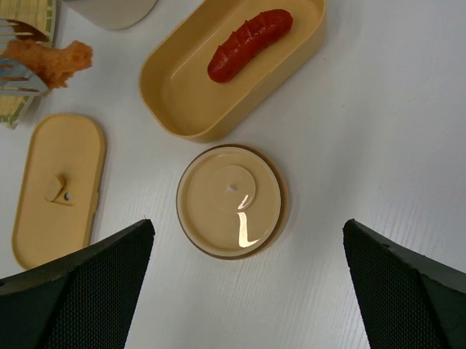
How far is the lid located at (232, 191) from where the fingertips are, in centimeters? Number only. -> 15.6
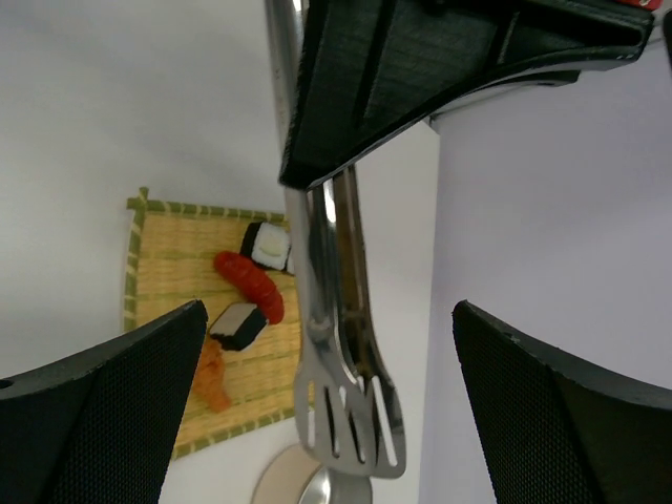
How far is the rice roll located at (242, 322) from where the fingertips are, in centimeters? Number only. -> 22.0
